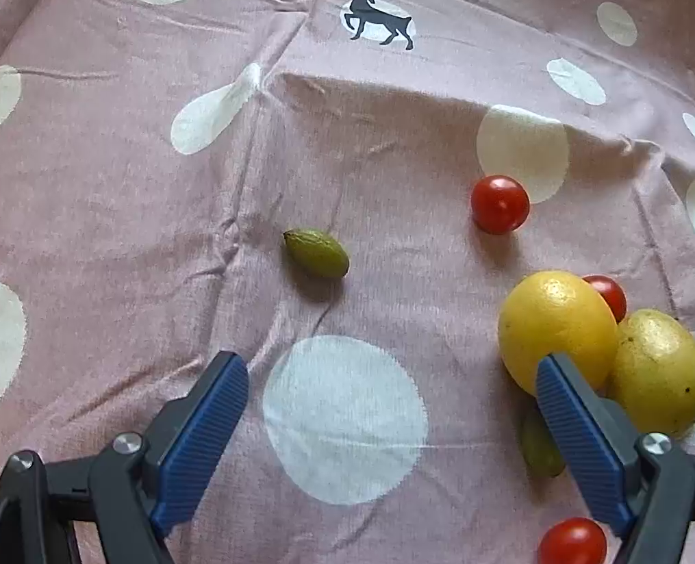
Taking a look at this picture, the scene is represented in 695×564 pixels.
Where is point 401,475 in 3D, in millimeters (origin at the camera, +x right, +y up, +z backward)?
(19, -76, -152)

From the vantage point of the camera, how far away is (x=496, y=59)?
31.6cm

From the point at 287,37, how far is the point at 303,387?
24.6cm

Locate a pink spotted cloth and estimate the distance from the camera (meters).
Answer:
(54, 182), 0.191 meters

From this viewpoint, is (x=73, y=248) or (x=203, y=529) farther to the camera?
(x=73, y=248)

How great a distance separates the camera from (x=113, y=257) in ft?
0.57

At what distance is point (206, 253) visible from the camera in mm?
155

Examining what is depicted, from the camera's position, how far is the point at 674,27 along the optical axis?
37.4cm

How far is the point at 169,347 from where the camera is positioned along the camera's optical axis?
0.13 metres

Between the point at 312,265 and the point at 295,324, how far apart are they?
0.03 m

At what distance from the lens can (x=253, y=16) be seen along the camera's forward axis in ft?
0.95

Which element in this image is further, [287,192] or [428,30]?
[428,30]

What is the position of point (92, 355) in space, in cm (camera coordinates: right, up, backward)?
(-10.5, -3.2, -14.7)

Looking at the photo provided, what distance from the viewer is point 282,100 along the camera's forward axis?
0.21m

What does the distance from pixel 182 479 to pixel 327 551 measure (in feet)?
0.26

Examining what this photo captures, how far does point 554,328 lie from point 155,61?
0.30m

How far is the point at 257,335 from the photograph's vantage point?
0.15 m

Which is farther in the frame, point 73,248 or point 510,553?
point 73,248
